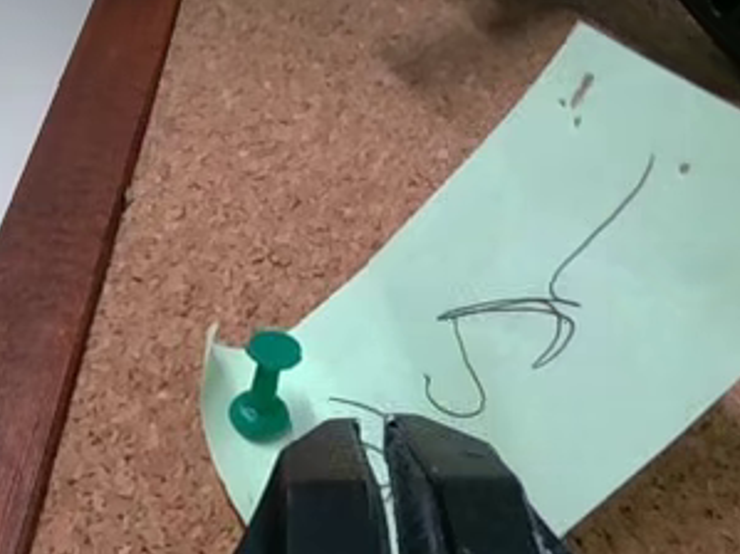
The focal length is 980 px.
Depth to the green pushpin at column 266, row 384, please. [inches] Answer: 4.6
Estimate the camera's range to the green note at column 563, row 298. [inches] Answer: 5.0
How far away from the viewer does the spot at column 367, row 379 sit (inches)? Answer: 5.0
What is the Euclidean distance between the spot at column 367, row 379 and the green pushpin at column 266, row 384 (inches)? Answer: 0.7
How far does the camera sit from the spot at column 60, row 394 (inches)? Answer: 4.8
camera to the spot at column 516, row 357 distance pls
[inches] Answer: 4.9
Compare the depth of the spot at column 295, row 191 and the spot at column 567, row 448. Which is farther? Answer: spot at column 295, row 191
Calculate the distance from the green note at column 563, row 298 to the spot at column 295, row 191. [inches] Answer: 2.0
